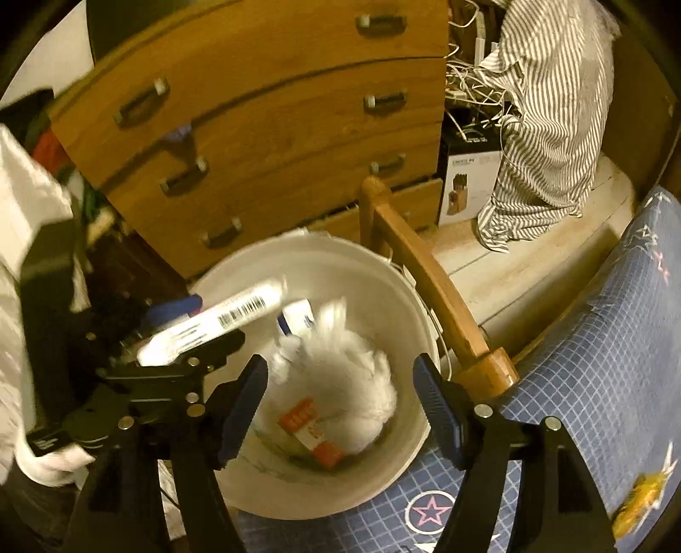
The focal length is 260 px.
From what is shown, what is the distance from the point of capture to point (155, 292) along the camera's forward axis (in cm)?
61.1

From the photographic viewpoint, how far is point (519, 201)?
74.7 centimetres

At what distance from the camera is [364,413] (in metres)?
0.248

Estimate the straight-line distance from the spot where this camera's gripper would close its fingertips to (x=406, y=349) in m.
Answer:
0.099

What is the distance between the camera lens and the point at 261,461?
230 mm

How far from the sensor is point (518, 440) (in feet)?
0.200

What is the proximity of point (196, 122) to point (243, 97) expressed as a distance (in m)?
0.086

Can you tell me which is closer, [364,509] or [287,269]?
[364,509]

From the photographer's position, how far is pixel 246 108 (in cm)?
33.4

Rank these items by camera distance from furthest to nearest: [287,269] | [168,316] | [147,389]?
[287,269], [168,316], [147,389]

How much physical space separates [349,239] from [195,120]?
19.55 inches

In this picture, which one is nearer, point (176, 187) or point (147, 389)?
point (147, 389)

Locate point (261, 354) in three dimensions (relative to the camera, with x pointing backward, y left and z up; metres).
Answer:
(-0.308, 0.097, -0.078)

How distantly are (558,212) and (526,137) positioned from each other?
45.6cm

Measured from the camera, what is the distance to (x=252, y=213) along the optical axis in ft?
1.732

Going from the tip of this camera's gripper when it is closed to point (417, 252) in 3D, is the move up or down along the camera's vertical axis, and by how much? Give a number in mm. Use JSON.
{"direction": "up", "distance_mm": 72}

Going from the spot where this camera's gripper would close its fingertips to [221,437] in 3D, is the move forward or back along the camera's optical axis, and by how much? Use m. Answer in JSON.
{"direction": "back", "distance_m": 0.064}

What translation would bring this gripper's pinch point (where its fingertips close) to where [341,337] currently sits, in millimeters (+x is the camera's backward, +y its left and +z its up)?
(-147, 0, -13)

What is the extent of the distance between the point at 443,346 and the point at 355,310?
10.0 centimetres

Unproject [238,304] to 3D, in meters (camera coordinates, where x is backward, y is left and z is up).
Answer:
(-0.164, 0.067, -0.009)

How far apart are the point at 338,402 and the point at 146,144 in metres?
0.483

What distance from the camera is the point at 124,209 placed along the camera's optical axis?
1.182ft

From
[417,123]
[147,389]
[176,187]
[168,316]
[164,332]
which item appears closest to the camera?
[147,389]

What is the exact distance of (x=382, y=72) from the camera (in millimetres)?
357

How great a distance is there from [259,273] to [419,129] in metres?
0.513

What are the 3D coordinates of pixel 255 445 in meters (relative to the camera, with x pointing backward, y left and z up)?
(-0.259, 0.101, -0.182)
